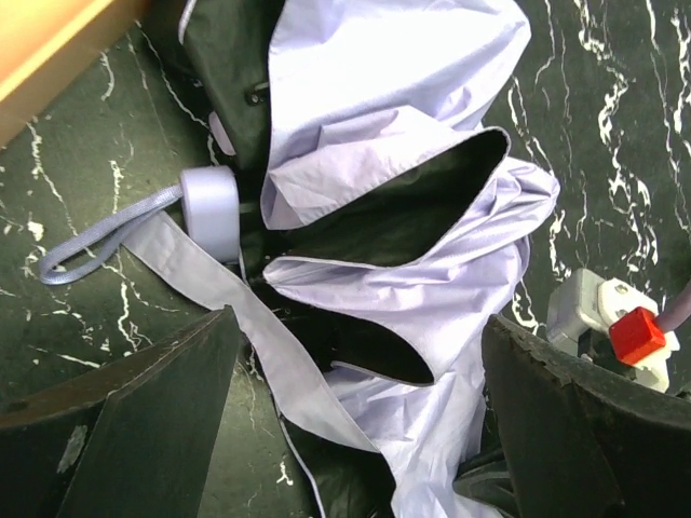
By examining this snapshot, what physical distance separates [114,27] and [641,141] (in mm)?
421

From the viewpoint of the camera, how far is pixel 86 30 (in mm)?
203

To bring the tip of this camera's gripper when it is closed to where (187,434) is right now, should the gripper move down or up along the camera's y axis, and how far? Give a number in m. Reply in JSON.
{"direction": "down", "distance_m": 0.022}

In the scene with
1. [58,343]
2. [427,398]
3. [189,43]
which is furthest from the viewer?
[427,398]

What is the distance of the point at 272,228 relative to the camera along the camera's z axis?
0.215 m

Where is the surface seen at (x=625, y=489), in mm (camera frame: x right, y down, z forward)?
(41, 34, 66)

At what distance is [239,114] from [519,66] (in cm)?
24.9

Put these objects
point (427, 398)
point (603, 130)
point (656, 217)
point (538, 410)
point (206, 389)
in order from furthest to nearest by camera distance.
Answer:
point (656, 217) > point (603, 130) > point (427, 398) > point (206, 389) > point (538, 410)

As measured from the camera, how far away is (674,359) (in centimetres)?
42.6

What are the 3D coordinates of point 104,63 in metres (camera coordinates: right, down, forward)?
(-0.121, -0.098, 0.237)

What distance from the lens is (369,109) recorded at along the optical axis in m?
0.203

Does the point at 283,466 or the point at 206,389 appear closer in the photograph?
the point at 206,389

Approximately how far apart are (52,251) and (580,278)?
0.819 ft

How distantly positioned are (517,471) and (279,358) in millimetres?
146

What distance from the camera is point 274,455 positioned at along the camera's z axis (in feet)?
0.886

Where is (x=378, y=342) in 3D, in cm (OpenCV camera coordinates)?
(1.6, 3.9, 21.9)

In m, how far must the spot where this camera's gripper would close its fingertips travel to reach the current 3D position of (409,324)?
0.045

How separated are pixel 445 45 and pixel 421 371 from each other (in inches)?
5.78

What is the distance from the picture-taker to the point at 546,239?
36.0 centimetres

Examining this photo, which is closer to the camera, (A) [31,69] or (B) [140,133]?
(A) [31,69]

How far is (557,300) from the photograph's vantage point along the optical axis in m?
0.232

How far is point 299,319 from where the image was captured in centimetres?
26.4

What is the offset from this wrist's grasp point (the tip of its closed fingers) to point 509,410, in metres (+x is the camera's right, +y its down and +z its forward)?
(0.039, 0.020, -0.030)

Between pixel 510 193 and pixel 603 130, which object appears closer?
pixel 510 193

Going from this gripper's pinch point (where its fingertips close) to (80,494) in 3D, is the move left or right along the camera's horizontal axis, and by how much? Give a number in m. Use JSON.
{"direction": "left", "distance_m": 0.043}

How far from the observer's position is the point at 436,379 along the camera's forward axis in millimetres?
183

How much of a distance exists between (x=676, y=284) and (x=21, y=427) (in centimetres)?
51.3
